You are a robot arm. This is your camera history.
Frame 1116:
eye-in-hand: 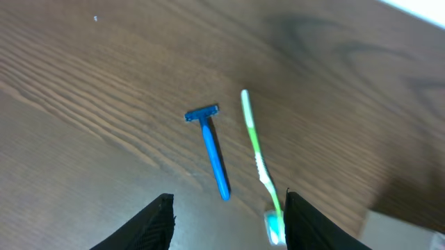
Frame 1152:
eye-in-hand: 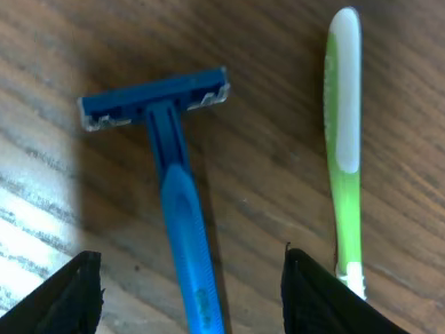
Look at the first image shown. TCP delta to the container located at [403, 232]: 7.0 in right, 4.8 in down, 3.2 in forward
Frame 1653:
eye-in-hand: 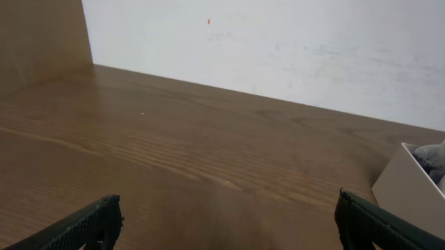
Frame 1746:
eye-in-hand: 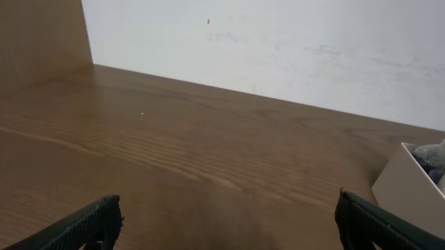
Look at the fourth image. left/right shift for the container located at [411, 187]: 8.7 in right
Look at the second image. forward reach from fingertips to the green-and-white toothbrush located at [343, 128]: 1.3 in
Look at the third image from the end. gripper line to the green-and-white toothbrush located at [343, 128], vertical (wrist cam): 1.0 in up
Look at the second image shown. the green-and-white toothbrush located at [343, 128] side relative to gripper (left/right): right
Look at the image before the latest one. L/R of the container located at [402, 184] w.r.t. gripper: right
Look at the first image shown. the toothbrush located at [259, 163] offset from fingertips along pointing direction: 6.1 in
